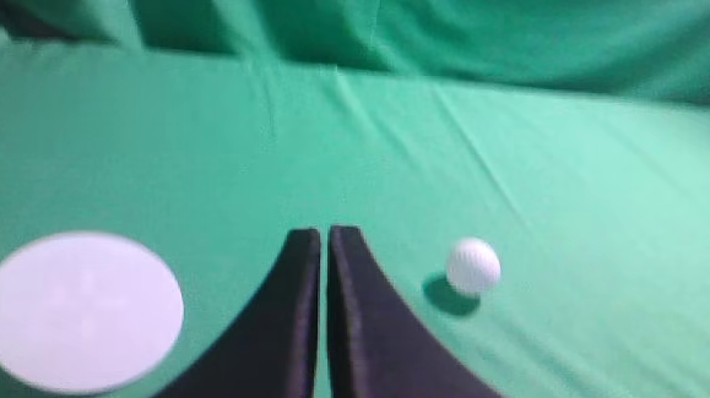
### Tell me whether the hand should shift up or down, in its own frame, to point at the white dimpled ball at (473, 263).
down

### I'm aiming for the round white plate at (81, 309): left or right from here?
left

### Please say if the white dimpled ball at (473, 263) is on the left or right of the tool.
right

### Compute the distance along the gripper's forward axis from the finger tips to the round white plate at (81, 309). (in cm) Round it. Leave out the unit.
20

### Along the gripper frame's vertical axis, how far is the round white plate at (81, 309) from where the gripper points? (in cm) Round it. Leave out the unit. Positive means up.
-17

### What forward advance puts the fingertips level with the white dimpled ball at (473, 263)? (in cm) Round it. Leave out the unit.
27

